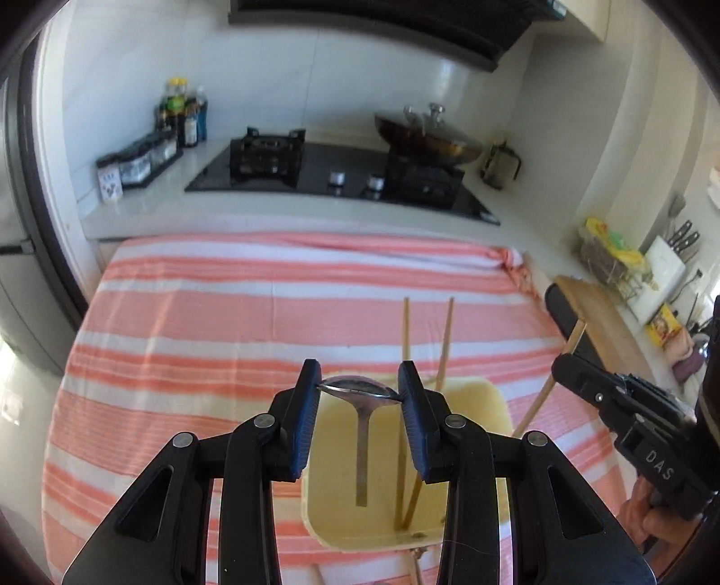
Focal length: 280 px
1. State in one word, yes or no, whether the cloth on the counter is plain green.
no
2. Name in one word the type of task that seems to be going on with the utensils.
sorting
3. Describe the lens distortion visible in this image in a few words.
wide-angle fisheye, dark corners
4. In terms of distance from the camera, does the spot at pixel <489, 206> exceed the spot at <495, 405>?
Yes.
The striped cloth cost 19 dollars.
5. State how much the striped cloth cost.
19 dollars
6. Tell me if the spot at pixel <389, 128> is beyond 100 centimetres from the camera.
No.
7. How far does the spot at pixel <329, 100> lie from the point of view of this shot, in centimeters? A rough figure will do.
77
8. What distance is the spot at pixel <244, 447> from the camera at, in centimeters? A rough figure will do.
6
